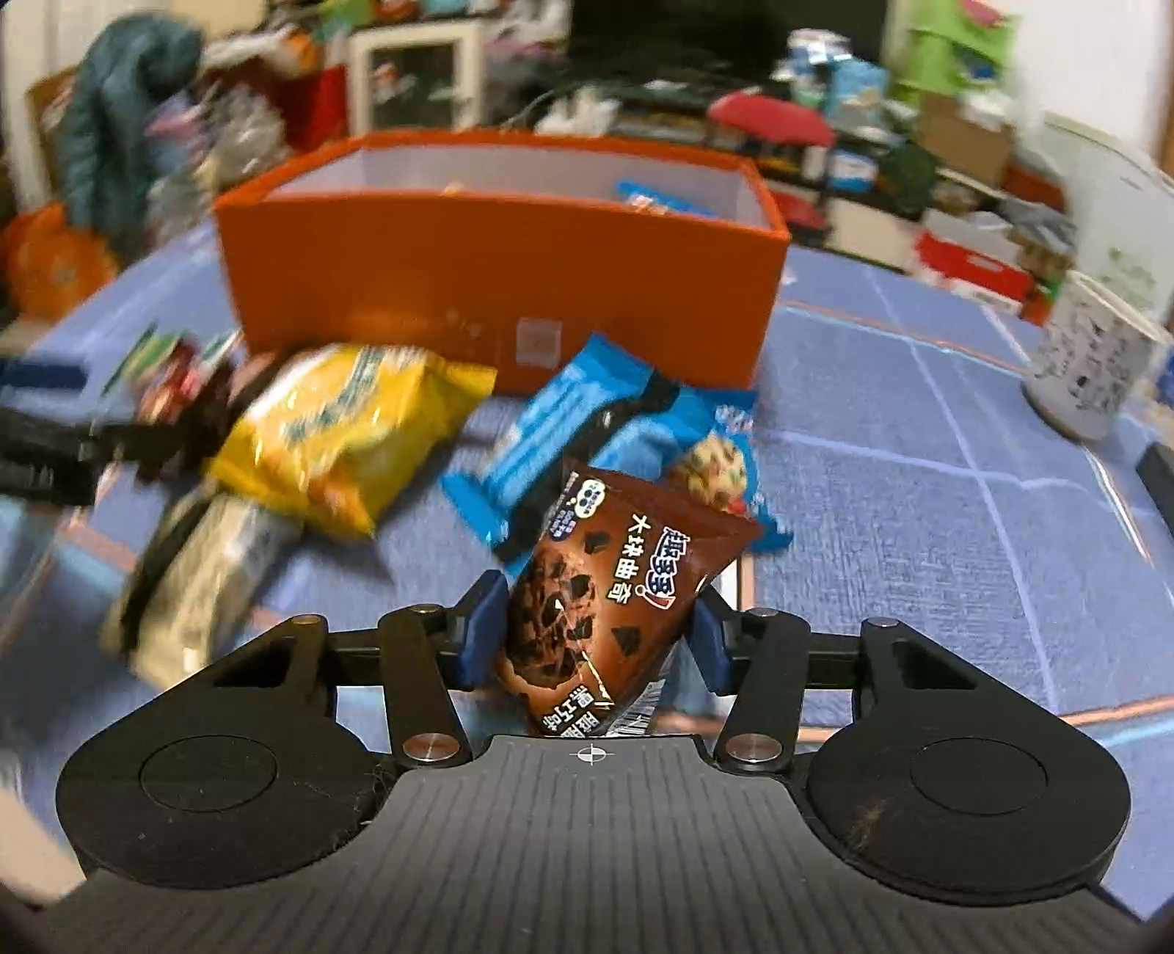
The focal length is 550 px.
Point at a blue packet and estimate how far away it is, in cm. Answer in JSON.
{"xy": [609, 412], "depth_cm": 20.7}
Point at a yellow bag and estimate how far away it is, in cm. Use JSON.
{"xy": [352, 419], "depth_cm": 19.9}
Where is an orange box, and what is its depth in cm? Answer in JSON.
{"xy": [495, 246], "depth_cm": 21.7}
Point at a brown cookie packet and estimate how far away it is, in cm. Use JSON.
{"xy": [613, 577], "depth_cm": 12.6}
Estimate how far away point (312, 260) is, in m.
0.23
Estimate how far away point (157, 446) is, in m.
0.18
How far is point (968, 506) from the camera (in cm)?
24.4
